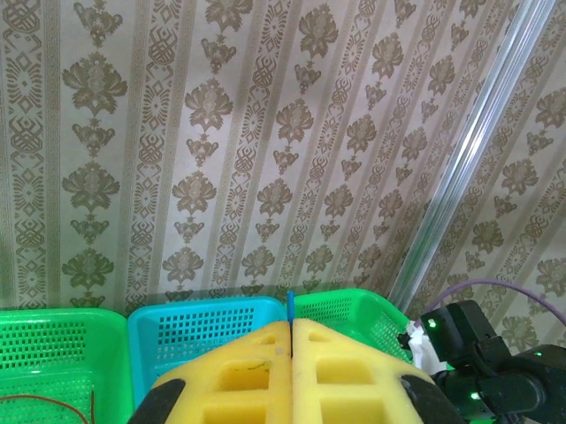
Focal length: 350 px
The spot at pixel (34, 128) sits 40.8 centimeters from the camera.
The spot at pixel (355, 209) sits 70.7 centimeters from the camera.
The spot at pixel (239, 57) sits 47.3 centimeters from the camera.
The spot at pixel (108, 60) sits 40.9 centimeters from the camera.
